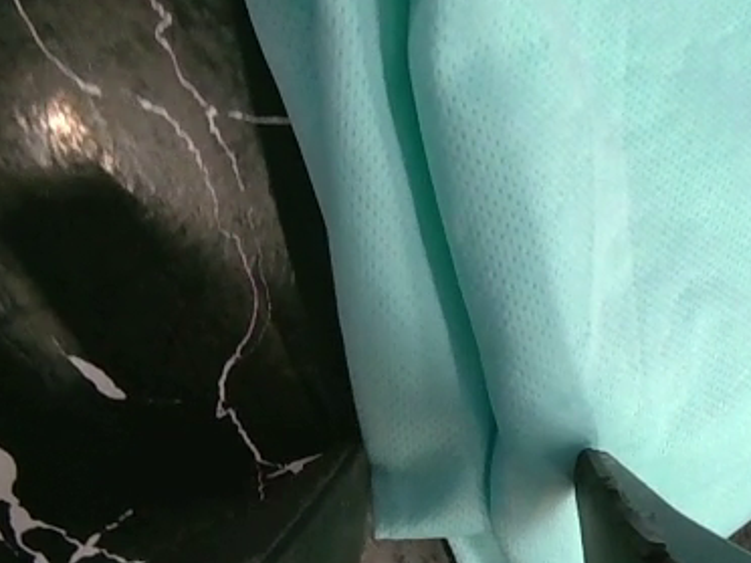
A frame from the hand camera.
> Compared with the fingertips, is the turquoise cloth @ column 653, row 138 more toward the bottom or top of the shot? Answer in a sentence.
The turquoise cloth @ column 653, row 138 is nearer the top of the shot than the fingertips.
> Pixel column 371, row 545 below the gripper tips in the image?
Yes.
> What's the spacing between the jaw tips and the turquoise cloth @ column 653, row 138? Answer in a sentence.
The Euclidean distance from the gripper fingertips to the turquoise cloth is 87 mm.
